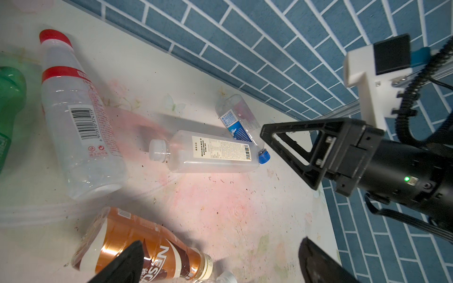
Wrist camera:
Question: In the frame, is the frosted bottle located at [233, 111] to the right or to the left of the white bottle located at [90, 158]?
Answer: Right.

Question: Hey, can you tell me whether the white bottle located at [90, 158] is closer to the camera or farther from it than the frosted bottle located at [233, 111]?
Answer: Closer.

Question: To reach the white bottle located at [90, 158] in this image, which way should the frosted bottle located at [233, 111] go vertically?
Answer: Down.

